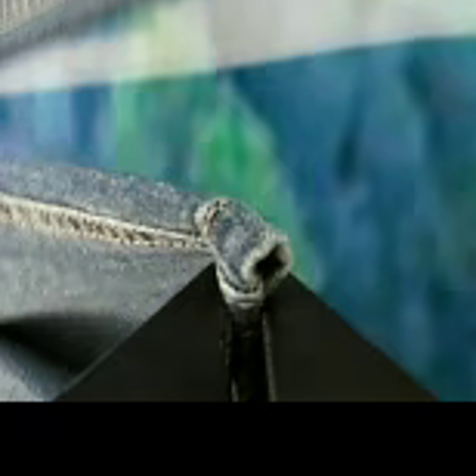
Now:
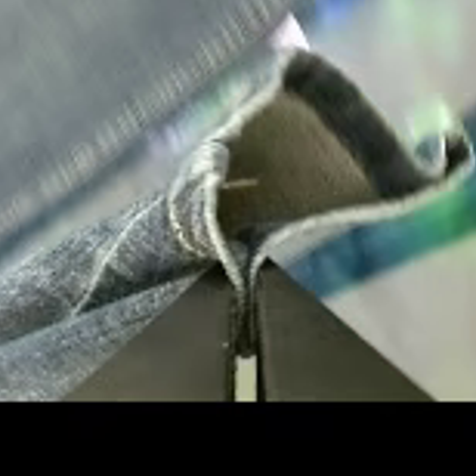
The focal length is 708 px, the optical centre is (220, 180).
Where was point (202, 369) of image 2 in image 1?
on the gripper
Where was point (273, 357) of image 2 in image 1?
on the gripper
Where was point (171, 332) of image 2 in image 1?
on the gripper
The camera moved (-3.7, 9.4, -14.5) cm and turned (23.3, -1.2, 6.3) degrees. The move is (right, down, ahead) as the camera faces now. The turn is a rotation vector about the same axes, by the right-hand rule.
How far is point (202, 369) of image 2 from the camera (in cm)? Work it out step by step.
Match in image 1: it moves with the camera, so can't triangulate
Estimated depth ≈ 11.0 cm
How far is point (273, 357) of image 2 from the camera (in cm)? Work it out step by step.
Match in image 1: it moves with the camera, so can't triangulate
Estimated depth ≈ 11.8 cm
